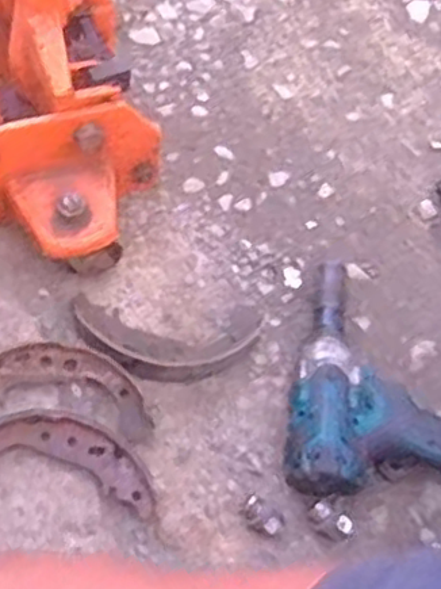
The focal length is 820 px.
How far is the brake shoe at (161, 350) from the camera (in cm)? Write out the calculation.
Edge pixels: (72, 321), (259, 337)
Physical span across the line of sight ~ 16.9 cm
Span in the image = sqrt((259 - 72)**2 + (337 - 321)**2) = 188 px
Depth = focal length * physical span / span in the image = 820 * 16.9 / 188 = 73.7 cm
